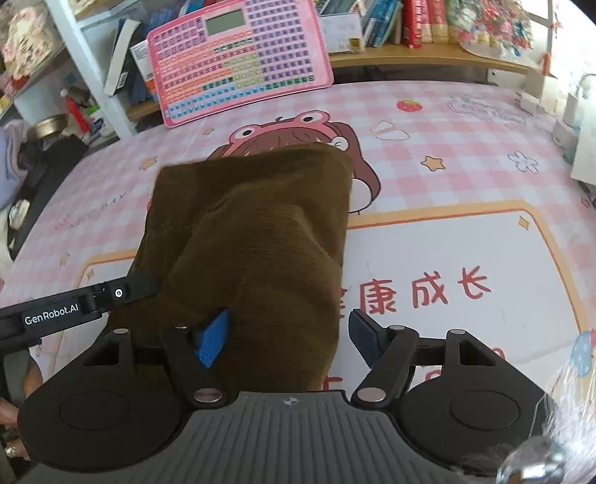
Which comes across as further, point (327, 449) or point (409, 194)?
point (409, 194)

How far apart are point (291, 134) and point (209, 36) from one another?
270 mm

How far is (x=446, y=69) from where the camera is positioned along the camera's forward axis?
1.423ft

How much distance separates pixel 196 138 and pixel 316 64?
0.230m

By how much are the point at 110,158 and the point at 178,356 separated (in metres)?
0.563

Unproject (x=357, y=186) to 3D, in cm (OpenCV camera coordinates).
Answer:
(6.4, -5.8, 25.0)

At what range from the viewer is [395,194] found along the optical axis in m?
0.234

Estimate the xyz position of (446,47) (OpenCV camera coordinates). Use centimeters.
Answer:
(31.9, -40.5, 38.2)

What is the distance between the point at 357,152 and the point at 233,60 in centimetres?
29.4

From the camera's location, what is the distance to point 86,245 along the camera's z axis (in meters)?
0.306

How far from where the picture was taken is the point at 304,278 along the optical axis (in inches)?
4.59

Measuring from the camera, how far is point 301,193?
14.2cm

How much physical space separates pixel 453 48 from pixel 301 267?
0.584m

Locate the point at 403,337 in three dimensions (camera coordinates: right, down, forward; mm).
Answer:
(39, 30, 85)

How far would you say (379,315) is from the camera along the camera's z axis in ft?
0.570

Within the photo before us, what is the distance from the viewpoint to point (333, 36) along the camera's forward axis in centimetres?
38.4

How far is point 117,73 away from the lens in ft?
1.265

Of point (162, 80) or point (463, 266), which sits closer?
point (463, 266)

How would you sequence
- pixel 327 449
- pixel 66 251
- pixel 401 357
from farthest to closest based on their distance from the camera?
pixel 66 251 > pixel 401 357 > pixel 327 449

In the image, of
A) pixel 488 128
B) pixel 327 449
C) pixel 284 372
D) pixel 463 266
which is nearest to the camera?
pixel 327 449

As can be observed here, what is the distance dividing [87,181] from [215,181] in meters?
0.457

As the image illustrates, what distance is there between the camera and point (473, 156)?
0.792 feet
